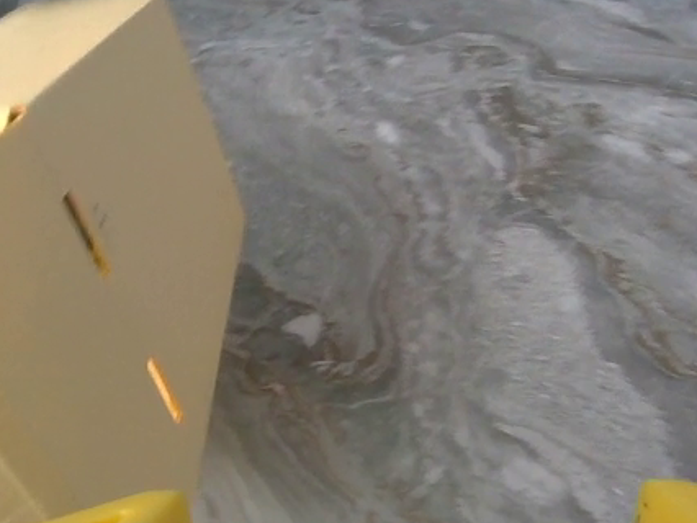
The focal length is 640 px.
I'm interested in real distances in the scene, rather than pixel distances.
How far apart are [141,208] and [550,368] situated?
17.8 centimetres

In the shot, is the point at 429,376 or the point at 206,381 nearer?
the point at 206,381

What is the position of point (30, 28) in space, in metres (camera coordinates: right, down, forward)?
(-0.093, -0.068, 0.196)

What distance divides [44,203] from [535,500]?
0.613 feet

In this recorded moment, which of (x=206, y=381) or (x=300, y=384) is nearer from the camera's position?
(x=206, y=381)

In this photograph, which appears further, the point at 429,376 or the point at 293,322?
the point at 293,322

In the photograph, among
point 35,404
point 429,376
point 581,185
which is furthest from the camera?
point 581,185

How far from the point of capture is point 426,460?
0.249 m

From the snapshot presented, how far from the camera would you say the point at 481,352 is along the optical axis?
0.282m

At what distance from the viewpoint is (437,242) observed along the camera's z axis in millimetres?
345

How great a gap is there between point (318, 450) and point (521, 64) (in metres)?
0.342

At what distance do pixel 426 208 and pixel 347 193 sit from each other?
5.4cm

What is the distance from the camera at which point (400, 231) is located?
0.359m

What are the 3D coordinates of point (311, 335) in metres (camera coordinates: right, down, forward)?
(-0.017, 0.036, 0.314)

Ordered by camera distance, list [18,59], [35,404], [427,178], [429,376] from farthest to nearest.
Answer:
1. [427,178]
2. [429,376]
3. [18,59]
4. [35,404]

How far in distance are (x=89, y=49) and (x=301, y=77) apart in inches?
14.99

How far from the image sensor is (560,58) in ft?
1.550

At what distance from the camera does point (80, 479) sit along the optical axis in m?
0.129

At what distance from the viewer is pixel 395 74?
1.661 ft

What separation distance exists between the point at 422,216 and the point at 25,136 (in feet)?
0.840

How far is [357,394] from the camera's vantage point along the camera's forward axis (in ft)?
0.921

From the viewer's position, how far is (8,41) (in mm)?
183

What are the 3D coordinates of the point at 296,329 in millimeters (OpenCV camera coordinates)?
(-25, 34, 319)
